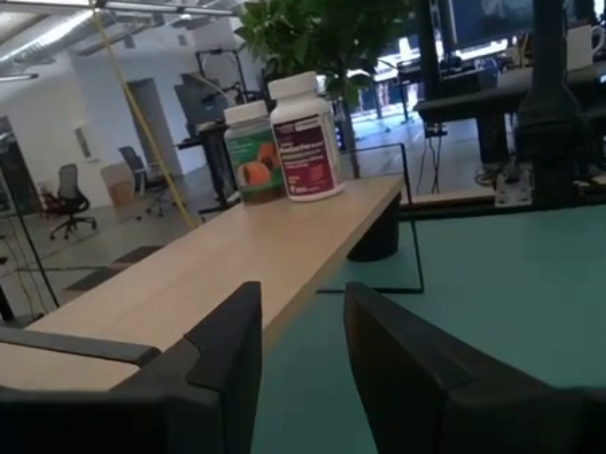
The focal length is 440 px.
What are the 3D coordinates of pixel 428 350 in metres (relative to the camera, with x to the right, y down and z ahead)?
(0.020, 0.020, 0.071)

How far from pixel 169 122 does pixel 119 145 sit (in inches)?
28.87

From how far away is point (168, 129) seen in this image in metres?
5.028

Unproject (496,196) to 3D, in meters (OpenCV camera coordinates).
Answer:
(0.315, -0.051, 0.741)

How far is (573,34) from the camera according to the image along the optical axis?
3.610 feet

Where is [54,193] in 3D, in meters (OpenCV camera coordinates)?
(-3.008, -0.407, 4.979)

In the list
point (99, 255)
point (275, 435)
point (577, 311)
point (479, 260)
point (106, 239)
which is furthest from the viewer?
point (106, 239)

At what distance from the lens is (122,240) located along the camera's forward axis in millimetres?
4356

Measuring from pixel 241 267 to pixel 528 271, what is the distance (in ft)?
1.190

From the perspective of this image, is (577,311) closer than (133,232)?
Yes

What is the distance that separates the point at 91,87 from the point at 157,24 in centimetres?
108.4

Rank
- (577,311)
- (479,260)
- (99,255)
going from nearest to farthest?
(577,311) → (479,260) → (99,255)

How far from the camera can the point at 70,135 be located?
4.967m

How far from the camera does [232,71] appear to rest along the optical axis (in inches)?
195.35

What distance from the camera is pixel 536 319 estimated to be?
0.432 m

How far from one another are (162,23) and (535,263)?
17.637 feet

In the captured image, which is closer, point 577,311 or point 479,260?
point 577,311

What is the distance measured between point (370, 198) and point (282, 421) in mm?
219

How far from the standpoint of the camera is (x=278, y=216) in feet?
1.448

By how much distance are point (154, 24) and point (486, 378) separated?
568.9 centimetres

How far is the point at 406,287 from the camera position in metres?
0.548

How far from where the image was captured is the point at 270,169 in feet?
1.624

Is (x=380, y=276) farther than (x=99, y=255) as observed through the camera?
No
